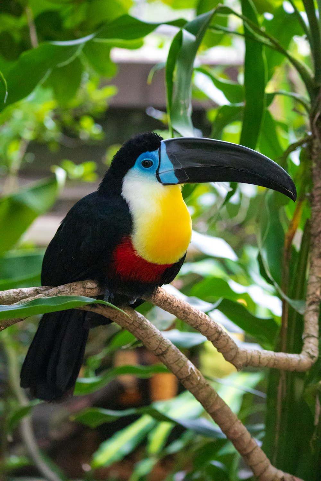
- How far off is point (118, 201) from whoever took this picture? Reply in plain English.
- From the viewpoint of this photo, point (118, 201) is 66.7 centimetres away.
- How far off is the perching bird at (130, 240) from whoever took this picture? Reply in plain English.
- From the viewpoint of this photo, the perching bird at (130, 240) is 64.6 centimetres away.
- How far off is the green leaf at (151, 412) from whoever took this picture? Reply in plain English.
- From the viewpoint of this photo, the green leaf at (151, 412) is 83.7 centimetres away.
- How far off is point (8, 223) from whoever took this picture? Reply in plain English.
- From the viewpoint of this photo, point (8, 223) is 92.4 centimetres away.
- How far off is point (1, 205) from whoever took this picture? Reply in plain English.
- From the viewpoint of this photo, point (1, 205) is 90.9 centimetres away.
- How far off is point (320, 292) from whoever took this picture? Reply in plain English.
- From the viewpoint of this photo, point (320, 292) is 72.8 centimetres away.
